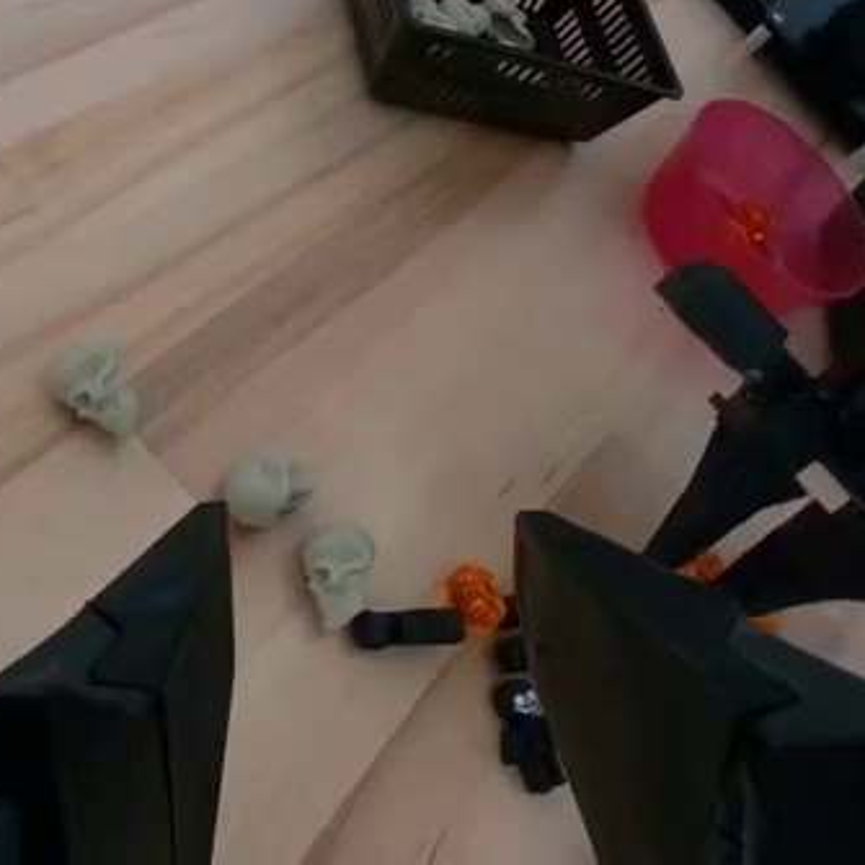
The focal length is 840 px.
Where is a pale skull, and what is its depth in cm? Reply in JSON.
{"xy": [342, 551], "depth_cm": 26.1}
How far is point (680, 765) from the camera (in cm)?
7.0
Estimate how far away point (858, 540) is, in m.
0.284
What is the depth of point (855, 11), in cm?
54.5
